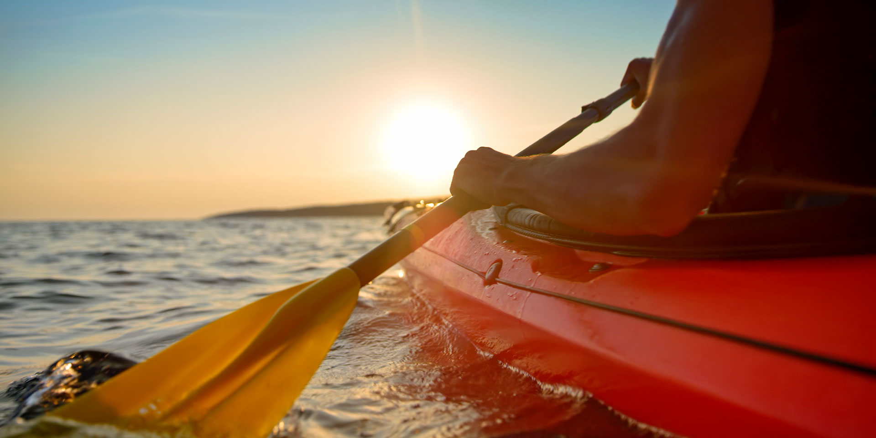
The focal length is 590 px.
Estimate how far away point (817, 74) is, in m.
0.629
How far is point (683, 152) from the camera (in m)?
0.556
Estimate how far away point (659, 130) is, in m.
0.573
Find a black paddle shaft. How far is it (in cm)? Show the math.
Pixel: (468, 203)
Edges: (357, 274), (636, 85)
Size in pixels = √((636 − 357)² + (274 − 85)²) = 337 px
Actual size ≈ 52.0 cm
Distance from the camera = focal length × actual size ÷ size in pixels = 590 × 52.0 ÷ 337 = 91.0 cm
